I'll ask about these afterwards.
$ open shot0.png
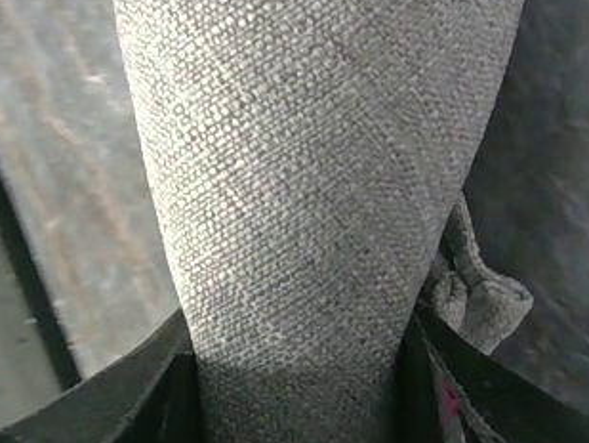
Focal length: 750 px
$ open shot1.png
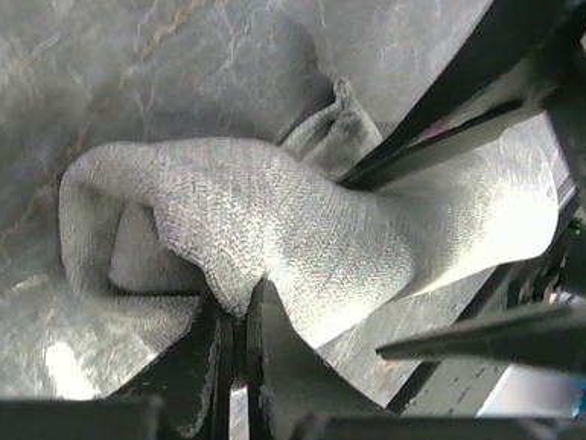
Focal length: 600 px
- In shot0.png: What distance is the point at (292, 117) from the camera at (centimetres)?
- roughly 9.0 centimetres
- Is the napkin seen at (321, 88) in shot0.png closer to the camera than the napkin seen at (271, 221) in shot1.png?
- yes
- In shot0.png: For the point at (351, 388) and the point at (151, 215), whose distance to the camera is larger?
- the point at (151, 215)
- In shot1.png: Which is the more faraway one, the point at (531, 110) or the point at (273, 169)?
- the point at (531, 110)
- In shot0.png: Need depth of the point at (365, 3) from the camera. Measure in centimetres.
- roughly 8.6 centimetres
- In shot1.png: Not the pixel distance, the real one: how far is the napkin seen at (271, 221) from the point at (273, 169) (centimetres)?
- roughly 1.6 centimetres
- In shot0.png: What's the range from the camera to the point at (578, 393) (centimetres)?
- roughly 13.0 centimetres
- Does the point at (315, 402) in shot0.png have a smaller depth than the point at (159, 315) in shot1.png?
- yes
